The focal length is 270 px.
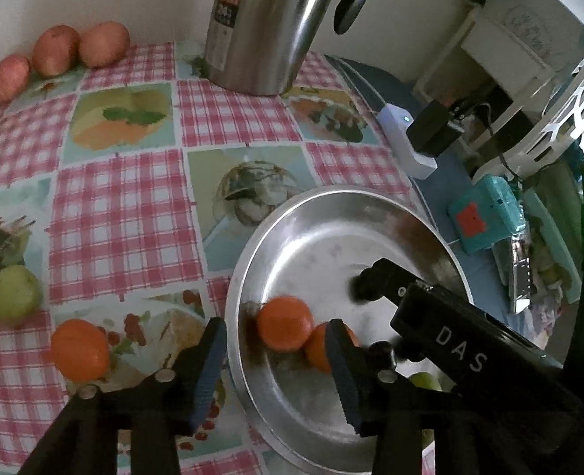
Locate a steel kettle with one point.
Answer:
(269, 10)

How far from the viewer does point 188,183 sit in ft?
0.668

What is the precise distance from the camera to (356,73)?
385mm

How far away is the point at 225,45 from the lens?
0.752ft

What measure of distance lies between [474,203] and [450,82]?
39.9 cm

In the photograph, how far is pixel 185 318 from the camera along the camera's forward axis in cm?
16.1

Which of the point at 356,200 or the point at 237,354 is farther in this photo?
the point at 356,200

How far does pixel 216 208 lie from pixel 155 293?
0.080 m

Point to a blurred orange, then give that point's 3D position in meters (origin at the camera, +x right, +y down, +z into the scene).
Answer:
(284, 329), at (-0.004, 0.055, 0.155)

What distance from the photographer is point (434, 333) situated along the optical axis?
0.078m

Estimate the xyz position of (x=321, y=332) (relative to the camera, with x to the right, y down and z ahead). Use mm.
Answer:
(19, 60, 164)

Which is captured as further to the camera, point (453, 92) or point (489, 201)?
point (453, 92)

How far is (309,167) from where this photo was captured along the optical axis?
25.4 centimetres

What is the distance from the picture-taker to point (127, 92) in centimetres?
22.3

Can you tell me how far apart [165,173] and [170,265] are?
0.266ft

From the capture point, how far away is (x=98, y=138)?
7.46 inches

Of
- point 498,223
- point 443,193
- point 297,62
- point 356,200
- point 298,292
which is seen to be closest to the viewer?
point 298,292

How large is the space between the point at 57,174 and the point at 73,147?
0.102 feet

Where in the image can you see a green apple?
(12, 293)

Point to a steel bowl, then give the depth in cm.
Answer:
(240,278), 15.3 cm

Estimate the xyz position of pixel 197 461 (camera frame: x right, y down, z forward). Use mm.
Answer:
(-58, 142, 120)
